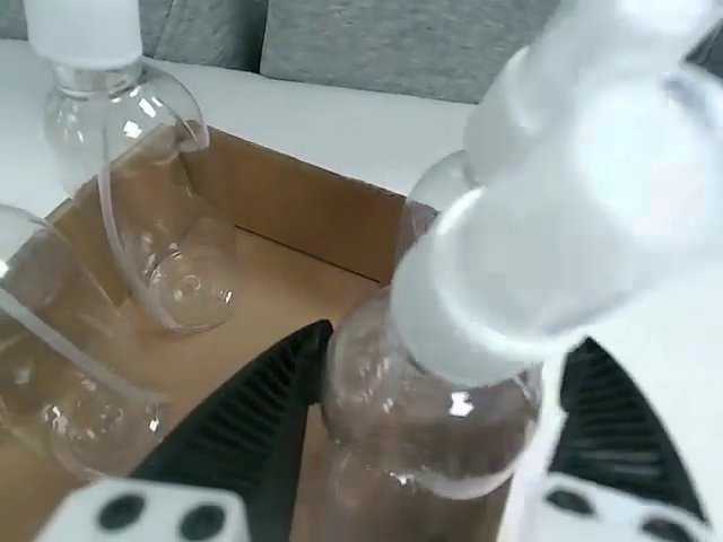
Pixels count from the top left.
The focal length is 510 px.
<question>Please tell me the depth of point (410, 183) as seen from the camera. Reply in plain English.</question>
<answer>The distance between the lens and point (410, 183) is 25.0 centimeters.</answer>
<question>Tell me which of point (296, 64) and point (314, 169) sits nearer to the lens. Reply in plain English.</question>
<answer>Of point (314, 169) and point (296, 64), the one nearer the lens is point (314, 169).</answer>
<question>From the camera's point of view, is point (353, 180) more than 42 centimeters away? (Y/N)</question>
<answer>N</answer>
